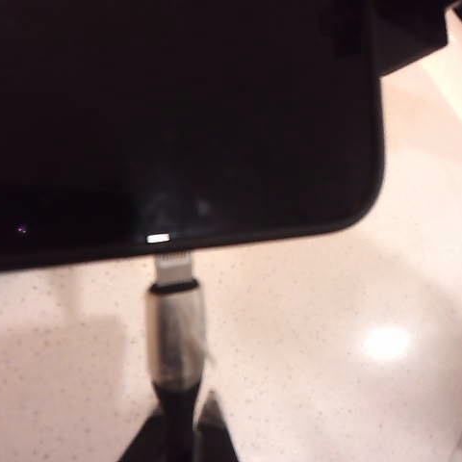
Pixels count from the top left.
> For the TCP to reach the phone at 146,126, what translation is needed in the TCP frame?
The move is 0.3cm to the left, 6.2cm up and 0.2cm back.
